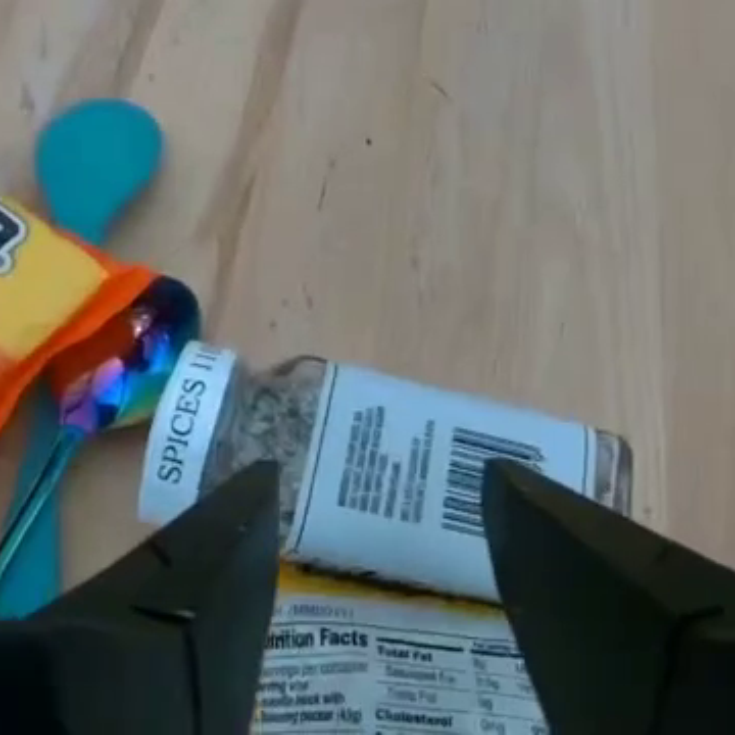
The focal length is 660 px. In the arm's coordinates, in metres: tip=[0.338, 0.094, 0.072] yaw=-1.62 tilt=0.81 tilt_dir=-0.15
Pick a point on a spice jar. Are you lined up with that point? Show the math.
Spice jar: pixel (374, 474)
Where the gripper would land if lowered straight down: (353, 519)
Error right in the picture ≈ 0.005 m
Error up in the picture ≈ 0.009 m
Picture right, in the arm's axes = (cos(yaw), sin(yaw)) = (cos(-1.62), sin(-1.62)) = (-0.049, -0.999)
Picture up, in the arm's axes = (-sin(yaw), cos(yaw)) = (0.999, -0.049)
Move = error right × picture right + error up × picture up = 0.005 × (-0.049, -0.999) + 0.009 × (0.999, -0.049) = (0.009, -0.005) m
Target = tip + move = (0.338, 0.094) + (0.009, -0.005) = (0.347, 0.089) m
Distance to move = √(0.009² + (-0.005)²) = 0.010 m
Lined up (within 0.02 m)? 0.010 < 0.02, so yes
